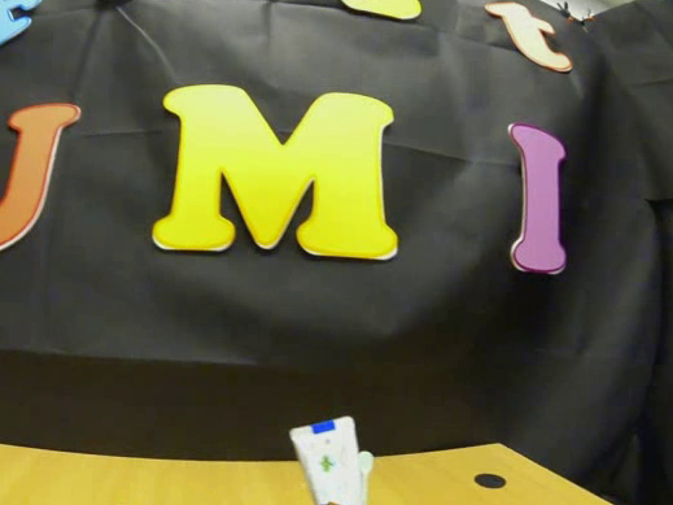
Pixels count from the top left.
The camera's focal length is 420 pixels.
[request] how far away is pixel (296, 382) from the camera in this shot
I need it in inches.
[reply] 20.3 in
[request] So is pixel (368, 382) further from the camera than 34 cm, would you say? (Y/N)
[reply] Y
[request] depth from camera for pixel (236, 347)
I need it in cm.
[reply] 50.5 cm
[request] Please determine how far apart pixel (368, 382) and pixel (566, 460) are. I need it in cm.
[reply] 54.5 cm
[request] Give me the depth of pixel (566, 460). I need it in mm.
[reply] 673 mm
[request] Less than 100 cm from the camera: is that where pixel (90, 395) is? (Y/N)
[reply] Y
